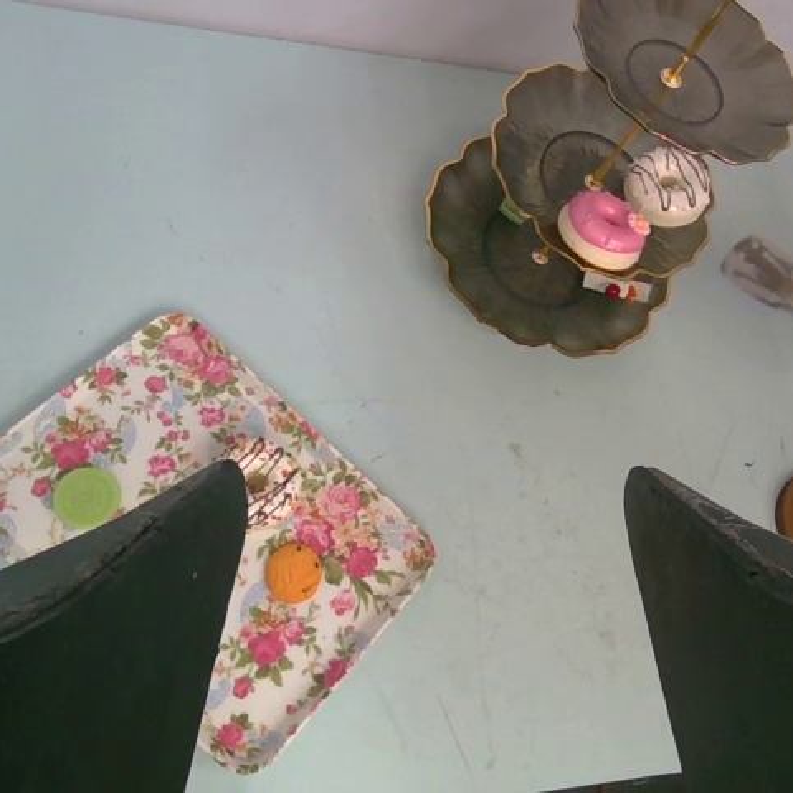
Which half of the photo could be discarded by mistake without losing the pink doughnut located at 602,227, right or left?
left
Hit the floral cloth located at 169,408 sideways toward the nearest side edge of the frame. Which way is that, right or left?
left
